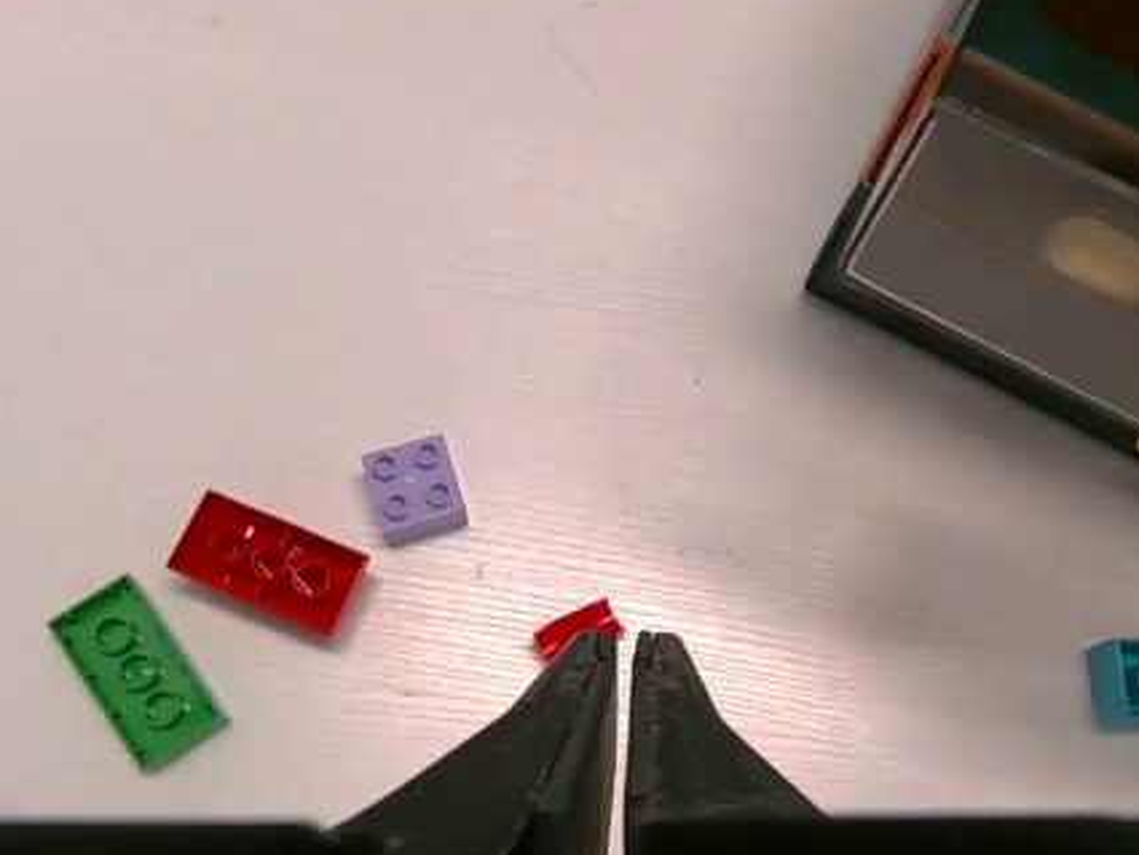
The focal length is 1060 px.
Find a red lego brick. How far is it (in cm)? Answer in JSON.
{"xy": [234, 550], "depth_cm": 38.4}
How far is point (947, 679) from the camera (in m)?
0.417
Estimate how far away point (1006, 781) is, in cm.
40.9
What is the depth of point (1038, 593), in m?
0.432
